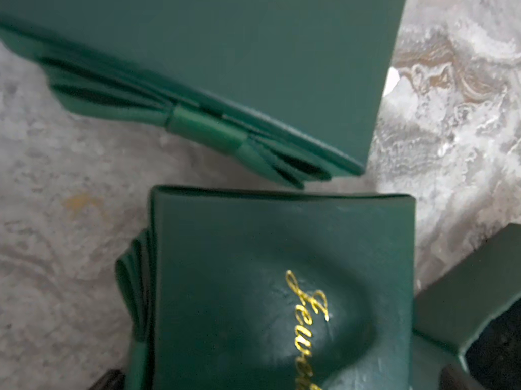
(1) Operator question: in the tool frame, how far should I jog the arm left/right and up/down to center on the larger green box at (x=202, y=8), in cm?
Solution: 1.6 centimetres to the left, 8.8 centimetres up
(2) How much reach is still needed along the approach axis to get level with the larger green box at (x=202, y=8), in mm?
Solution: 13 millimetres
